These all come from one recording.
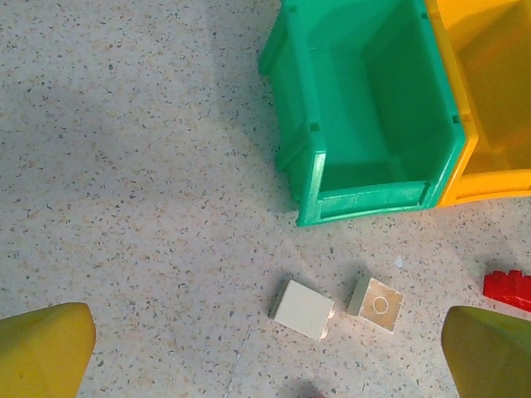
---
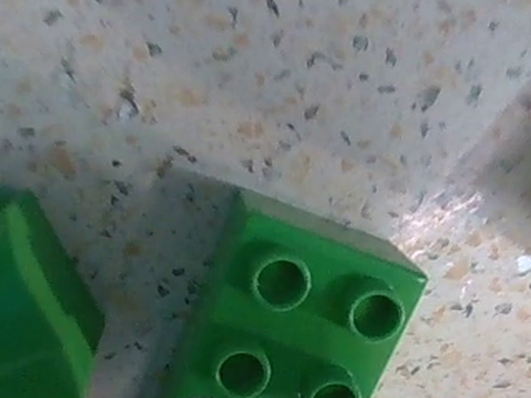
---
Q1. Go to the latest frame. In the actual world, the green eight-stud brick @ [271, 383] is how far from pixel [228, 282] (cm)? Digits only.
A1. 2.0

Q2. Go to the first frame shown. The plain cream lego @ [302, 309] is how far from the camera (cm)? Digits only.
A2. 25.7

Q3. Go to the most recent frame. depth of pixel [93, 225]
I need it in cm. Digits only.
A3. 11.4

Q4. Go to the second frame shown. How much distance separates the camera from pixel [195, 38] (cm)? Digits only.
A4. 11.0

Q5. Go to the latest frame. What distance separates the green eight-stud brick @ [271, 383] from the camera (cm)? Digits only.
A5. 10.5

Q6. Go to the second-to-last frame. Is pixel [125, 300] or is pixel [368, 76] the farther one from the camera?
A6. pixel [368, 76]

